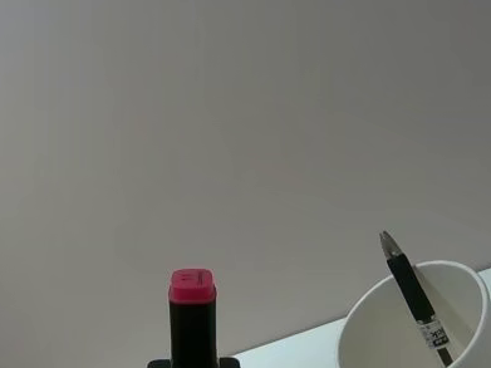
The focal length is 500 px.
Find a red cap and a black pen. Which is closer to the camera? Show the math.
Red cap: pixel (191, 284), depth ≈ 15.1 cm
Black pen: pixel (431, 328), depth ≈ 27.9 cm
Comparison: 15.1 < 27.9
Closer to the camera: red cap
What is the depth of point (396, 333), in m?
0.30
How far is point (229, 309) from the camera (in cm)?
55.1
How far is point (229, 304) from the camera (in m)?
0.54
